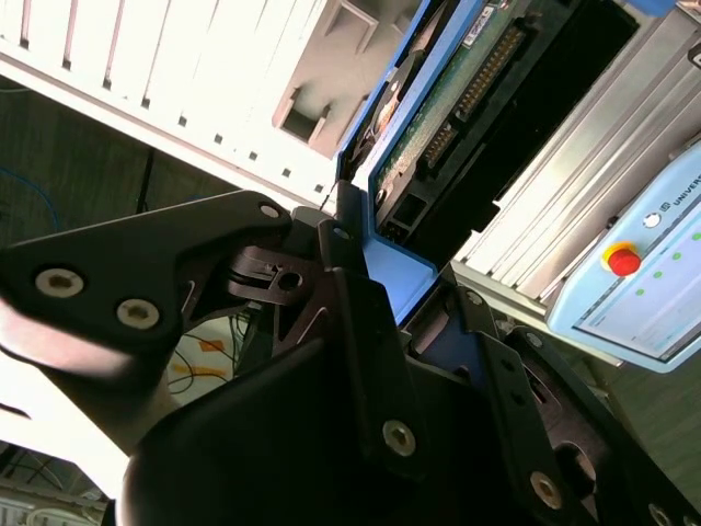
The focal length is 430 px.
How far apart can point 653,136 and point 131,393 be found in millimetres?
533

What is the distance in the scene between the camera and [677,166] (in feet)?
1.369

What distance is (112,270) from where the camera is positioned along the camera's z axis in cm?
7.3

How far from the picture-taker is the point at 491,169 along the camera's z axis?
121mm

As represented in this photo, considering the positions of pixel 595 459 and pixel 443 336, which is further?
pixel 443 336

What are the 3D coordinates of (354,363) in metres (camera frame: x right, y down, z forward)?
(0.001, 0.018, 0.076)

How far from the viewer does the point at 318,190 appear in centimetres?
49.0

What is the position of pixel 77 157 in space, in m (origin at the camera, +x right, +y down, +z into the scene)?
(-0.847, -0.322, 1.338)

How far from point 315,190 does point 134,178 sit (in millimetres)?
1105

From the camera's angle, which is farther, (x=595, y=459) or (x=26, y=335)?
(x=595, y=459)

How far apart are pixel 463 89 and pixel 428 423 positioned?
0.282 ft

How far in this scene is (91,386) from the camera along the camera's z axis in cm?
6.6

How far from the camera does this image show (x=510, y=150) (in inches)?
4.67

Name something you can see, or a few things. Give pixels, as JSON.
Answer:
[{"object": "disk", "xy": [438, 110]}]

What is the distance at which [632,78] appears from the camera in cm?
41.2

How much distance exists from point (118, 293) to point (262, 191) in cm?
43.0

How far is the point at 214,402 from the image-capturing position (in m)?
0.065

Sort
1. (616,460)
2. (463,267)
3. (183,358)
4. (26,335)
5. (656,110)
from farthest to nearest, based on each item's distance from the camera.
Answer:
(183,358), (463,267), (656,110), (616,460), (26,335)
